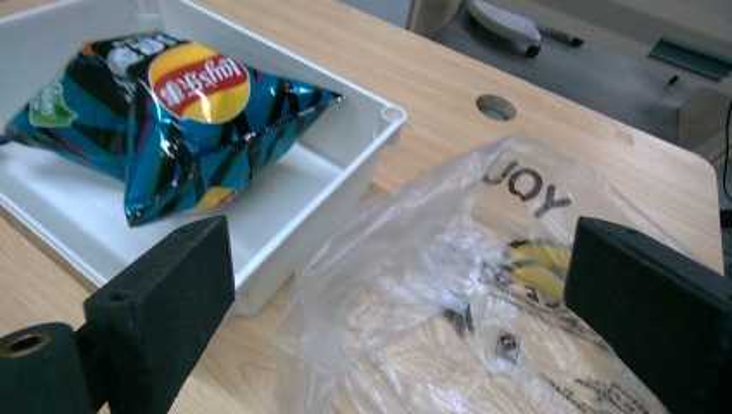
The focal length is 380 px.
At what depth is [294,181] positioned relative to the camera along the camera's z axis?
12.89 inches

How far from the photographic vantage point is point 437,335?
25.9 cm

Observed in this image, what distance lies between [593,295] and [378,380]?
18.0 cm

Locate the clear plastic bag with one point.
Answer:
[448, 292]

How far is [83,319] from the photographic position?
9.31 inches

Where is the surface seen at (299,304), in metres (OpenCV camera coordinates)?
(-0.037, 0.056, 0.213)

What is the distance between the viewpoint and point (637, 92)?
170.6 centimetres

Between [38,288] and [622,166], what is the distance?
1.735 feet

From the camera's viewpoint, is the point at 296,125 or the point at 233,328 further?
the point at 296,125

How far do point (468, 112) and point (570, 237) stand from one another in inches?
7.95

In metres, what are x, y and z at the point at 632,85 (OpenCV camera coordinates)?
(1.252, -0.568, 1.743)

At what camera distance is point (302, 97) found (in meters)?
0.267

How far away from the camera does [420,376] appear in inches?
9.48

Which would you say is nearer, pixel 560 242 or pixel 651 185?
pixel 560 242

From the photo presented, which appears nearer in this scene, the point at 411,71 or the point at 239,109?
the point at 239,109

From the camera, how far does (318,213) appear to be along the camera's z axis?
0.239 meters

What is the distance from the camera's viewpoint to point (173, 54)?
0.225m

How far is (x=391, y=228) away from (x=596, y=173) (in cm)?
16.2
